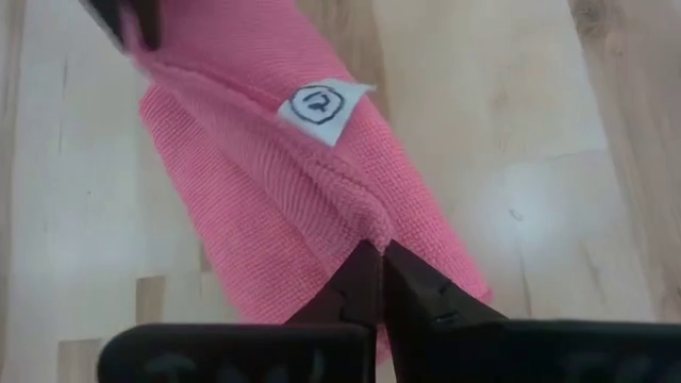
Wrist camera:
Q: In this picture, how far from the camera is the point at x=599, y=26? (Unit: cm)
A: ~15.2 cm.
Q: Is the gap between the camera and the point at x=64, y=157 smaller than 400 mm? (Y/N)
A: Y.
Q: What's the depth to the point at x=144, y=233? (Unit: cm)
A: ~17.1 cm.
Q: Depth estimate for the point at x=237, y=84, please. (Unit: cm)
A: ~12.7 cm.
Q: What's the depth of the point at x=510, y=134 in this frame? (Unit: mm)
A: ~151 mm.
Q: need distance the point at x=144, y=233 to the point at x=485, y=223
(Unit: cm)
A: ~16.1 cm.
